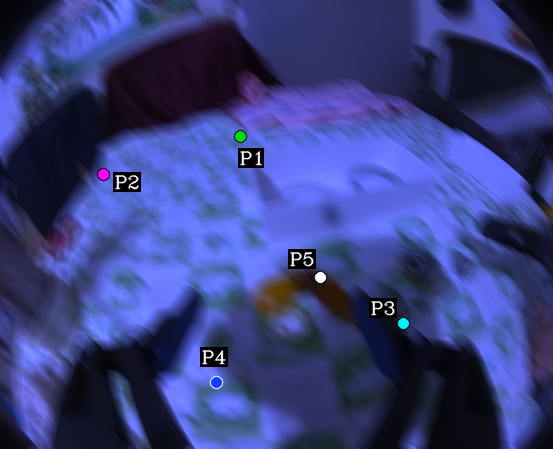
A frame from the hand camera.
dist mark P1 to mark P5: 0.312 m
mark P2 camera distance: 0.363 m
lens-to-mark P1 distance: 0.356 m
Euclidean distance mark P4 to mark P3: 0.134 m
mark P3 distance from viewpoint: 0.123 m
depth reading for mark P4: 0.109 m
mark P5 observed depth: 0.151 m
